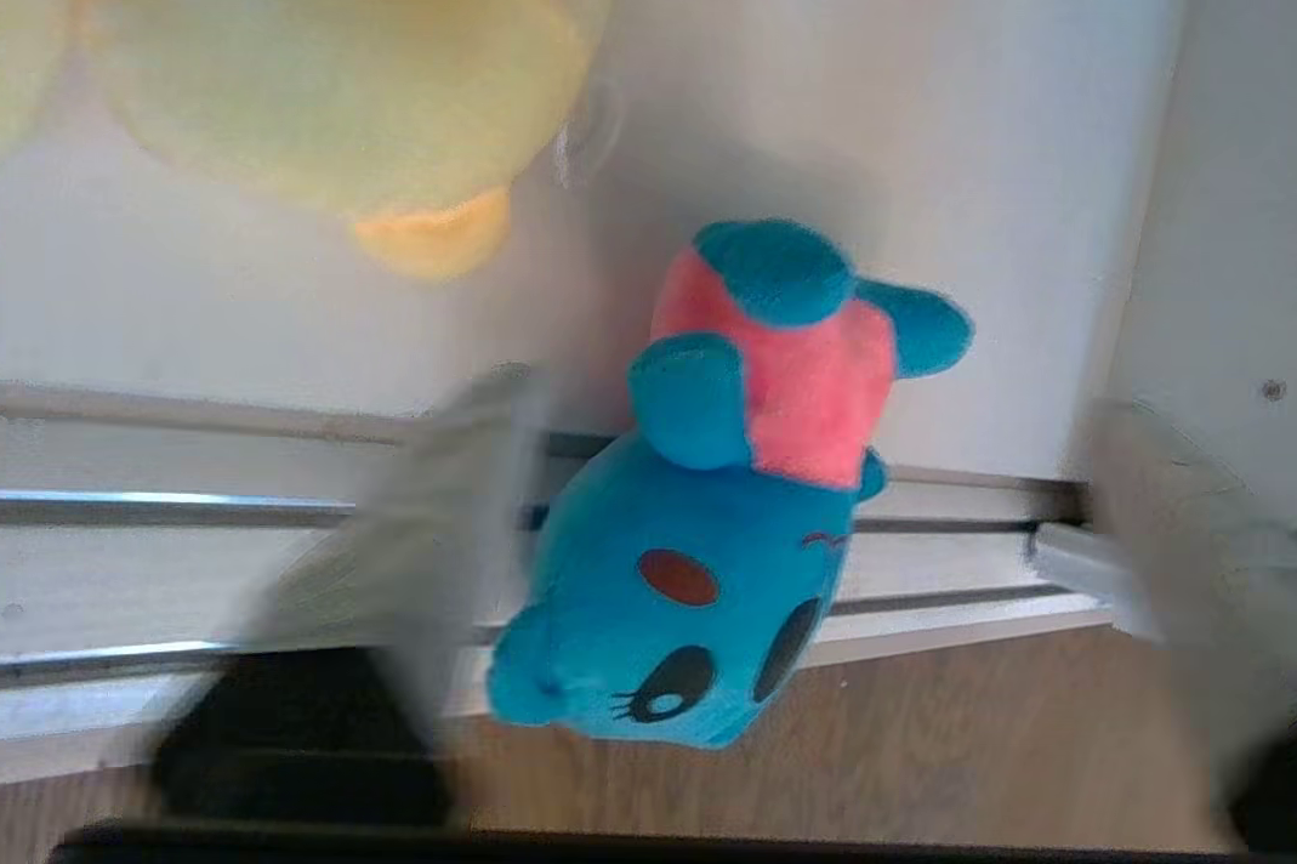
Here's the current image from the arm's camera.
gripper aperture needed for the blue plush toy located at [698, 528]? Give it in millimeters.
81 mm

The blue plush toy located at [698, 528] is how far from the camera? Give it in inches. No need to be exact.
9 in

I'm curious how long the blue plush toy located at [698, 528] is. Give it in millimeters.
153 mm

